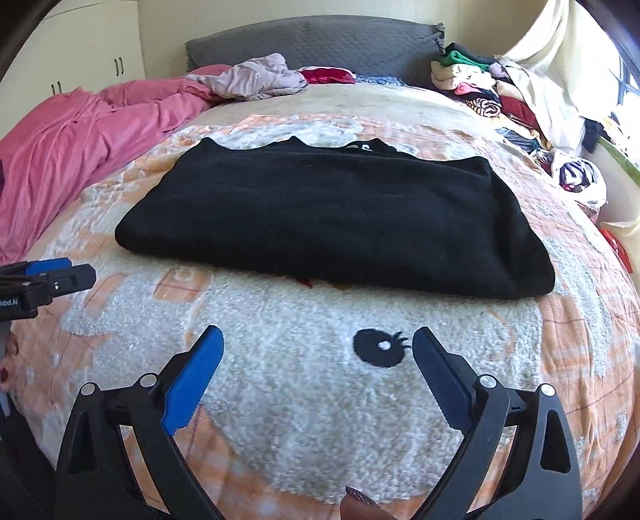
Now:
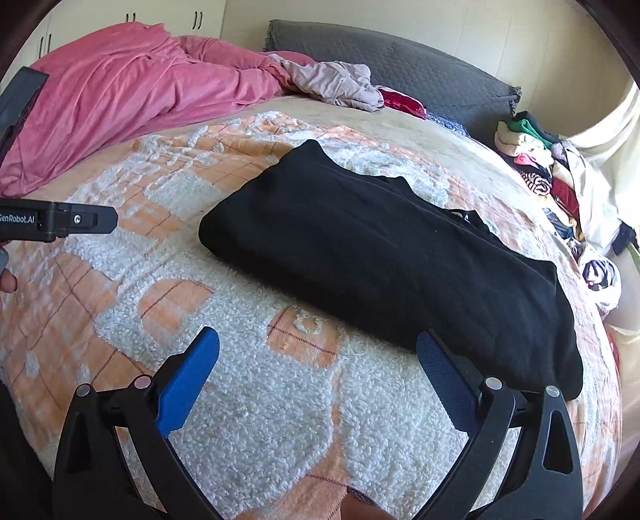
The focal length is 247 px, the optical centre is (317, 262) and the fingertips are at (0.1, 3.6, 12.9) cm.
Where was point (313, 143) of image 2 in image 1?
[205, 140]
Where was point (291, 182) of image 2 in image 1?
[177, 177]
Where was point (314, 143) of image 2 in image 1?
[206, 139]
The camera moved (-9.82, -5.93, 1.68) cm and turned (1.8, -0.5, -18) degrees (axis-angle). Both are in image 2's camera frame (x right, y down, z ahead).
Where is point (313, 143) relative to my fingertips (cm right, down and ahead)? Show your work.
Same point in image 1: (205, 140)
Lens distortion: too large to triangulate
Depth by eye ≈ 30.0 cm
Right of the camera ≈ -0.7 cm
Down from the camera ≈ -15.8 cm
Offset = (right, down, depth) - fingertips = (-0.7, -15.8, 30.0) - (0.1, 3.6, 12.9) = (-0.8, -19.4, 17.1) cm
Is that point where the fingertips would close? no
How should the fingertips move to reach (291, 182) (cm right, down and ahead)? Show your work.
Same point in image 1: (177, 177)
Lens distortion: too large to triangulate
Depth by eye ≈ 22.9 cm
Right of the camera ≈ -2.6 cm
Down from the camera ≈ -7.8 cm
Offset = (right, down, depth) - fingertips = (-2.6, -7.8, 22.9) - (0.1, 3.6, 12.9) = (-2.7, -11.4, 10.0) cm
Is that point where the fingertips would close? no
